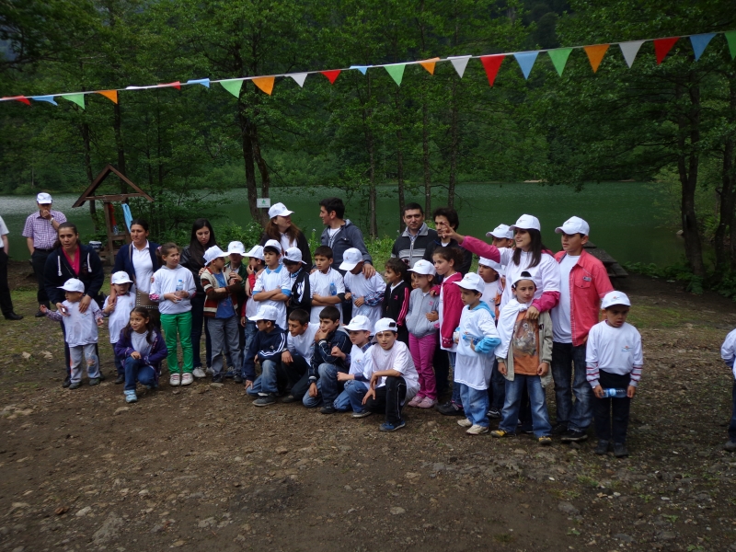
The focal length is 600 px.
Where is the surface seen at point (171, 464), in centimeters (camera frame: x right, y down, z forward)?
(-144, 138, 444)

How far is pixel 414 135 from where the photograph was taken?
69.3ft

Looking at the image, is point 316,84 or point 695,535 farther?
point 316,84

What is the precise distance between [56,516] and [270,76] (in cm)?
544

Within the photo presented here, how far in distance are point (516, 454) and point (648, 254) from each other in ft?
63.0

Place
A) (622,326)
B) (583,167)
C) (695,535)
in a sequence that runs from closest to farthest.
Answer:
(695,535) < (622,326) < (583,167)

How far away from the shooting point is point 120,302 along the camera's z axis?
6152mm

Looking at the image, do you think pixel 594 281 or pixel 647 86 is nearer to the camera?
pixel 594 281

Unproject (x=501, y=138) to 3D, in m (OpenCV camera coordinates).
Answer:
(5.03, -5.17, 22.73)

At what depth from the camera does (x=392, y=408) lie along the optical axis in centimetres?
482

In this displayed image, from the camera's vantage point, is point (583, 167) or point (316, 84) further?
point (316, 84)

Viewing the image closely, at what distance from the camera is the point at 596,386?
418cm

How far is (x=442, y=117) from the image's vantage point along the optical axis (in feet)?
77.0

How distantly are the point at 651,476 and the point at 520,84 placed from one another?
18.1 metres

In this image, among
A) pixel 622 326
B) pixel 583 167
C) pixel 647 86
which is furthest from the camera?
pixel 583 167

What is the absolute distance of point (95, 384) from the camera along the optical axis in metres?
6.30

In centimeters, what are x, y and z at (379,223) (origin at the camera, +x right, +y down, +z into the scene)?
(50, -230, 2630)

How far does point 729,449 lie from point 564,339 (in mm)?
1353

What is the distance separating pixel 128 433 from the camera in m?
5.10

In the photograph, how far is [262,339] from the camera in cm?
561

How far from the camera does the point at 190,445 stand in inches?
189

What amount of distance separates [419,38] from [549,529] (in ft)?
64.3

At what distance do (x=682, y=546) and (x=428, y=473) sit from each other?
60.3 inches
